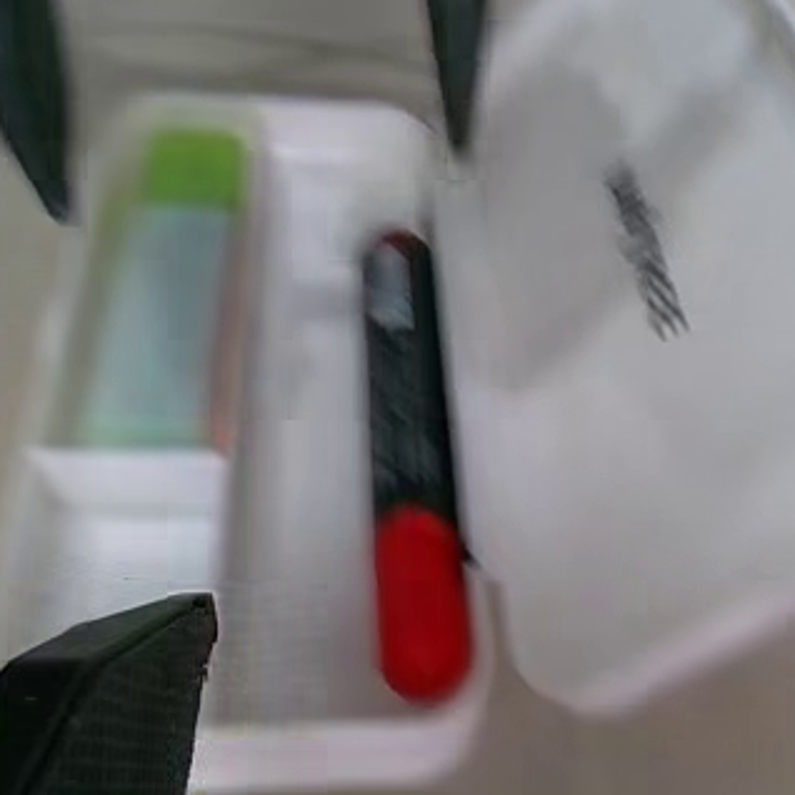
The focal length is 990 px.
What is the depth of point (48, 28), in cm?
18.7
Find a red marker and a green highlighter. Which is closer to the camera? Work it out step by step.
Red marker: at (423, 608), depth ≈ 20.1 cm
Green highlighter: at (163, 341), depth ≈ 23.7 cm
Comparison: 20.1 < 23.7
Closer to the camera: red marker
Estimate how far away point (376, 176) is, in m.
0.30
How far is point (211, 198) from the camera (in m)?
0.27
